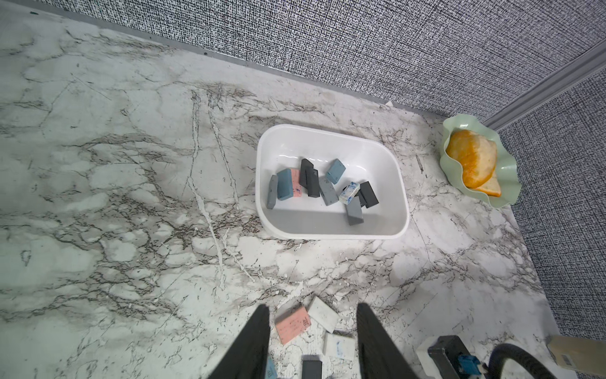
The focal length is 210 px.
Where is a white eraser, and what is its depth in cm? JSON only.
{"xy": [320, 312], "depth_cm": 29.3}
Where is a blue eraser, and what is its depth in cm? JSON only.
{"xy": [285, 177], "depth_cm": 33.1}
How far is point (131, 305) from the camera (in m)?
0.235
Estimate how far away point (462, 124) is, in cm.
51.7
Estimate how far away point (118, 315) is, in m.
0.228
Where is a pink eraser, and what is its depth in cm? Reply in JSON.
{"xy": [293, 325], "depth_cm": 27.6}
